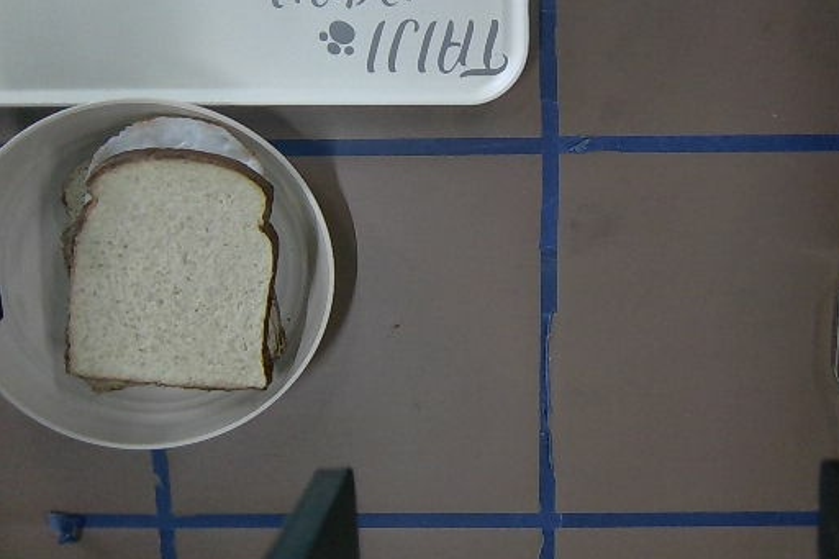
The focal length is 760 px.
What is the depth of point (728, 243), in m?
0.454
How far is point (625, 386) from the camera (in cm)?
46.9
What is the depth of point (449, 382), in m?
0.470
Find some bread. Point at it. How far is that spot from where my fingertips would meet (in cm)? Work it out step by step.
Where the fingertips would meet: at (582, 481), depth: about 16.0 cm
Bread: at (174, 243), depth: about 40.9 cm
Ahead = object depth - fingertip depth = 40.9 - 16.0 = 24.9 cm
Right of the fingertips: about -20.0 cm
Down from the fingertips: about -3.8 cm
Total distance = sqrt(ahead^2 + right^2 + down^2) = sqrt(24.9^2 + (-20.0)^2 + (-3.8)^2) = 32.2 cm
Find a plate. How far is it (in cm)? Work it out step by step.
Pixel: (138, 418)
Opposite edges: (166, 102), (166, 446)
Apparent size = 446 - 102 = 344 px
Real size: about 20.5 cm
Distance from the camera = focal length * real size / apparent size = 760 * 20.5 / 344 = 45.3 cm
